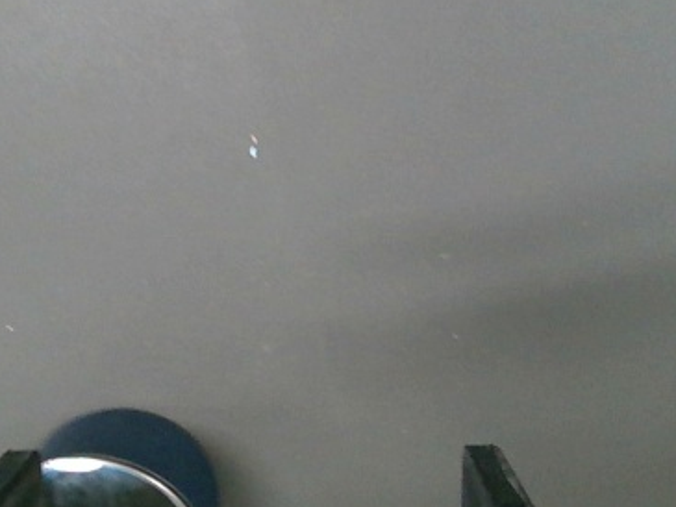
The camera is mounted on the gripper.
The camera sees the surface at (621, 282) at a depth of 564 millimetres.
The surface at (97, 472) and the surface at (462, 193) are 331 millimetres apart.
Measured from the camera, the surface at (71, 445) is 528 millimetres away.
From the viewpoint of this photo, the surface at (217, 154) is 530 millimetres away.
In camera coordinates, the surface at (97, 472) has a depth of 499 millimetres.
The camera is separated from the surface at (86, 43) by 507 millimetres.
